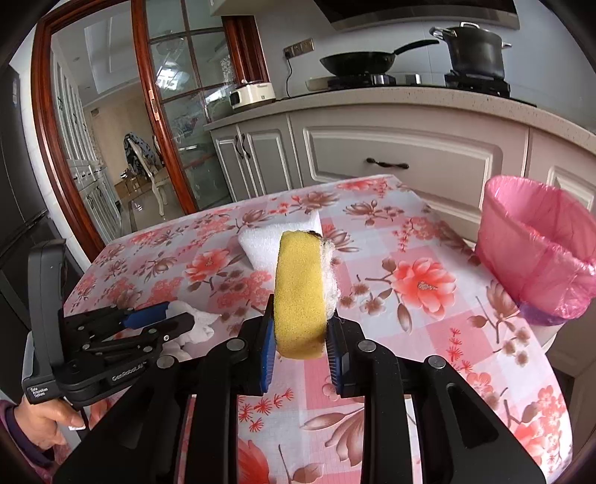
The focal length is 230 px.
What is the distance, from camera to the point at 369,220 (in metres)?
0.337

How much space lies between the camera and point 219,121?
104.2 centimetres

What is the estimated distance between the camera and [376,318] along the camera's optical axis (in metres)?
0.202

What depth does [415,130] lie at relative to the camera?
450 millimetres

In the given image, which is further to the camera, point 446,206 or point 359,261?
point 446,206

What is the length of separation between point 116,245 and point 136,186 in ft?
16.067

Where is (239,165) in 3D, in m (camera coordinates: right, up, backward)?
(-0.329, 0.443, -1.173)

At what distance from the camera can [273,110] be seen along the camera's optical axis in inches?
28.70

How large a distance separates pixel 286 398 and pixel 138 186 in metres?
5.486

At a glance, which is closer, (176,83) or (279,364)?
(279,364)

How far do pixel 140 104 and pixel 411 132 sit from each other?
598.1 cm

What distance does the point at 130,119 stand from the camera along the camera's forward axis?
3.656m

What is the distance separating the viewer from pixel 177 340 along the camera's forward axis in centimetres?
19.8

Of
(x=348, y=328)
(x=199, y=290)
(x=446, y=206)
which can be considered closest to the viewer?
(x=348, y=328)

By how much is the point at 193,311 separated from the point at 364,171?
60.3cm

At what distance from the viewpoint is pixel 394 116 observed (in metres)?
0.466

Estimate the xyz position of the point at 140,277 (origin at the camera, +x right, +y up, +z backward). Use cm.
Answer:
(-28.3, -5.6, -33.5)

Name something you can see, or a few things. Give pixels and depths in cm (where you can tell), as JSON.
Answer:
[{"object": "yellow sponge", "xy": [301, 294], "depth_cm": 10.0}, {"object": "pink-lined bin", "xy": [536, 261]}]
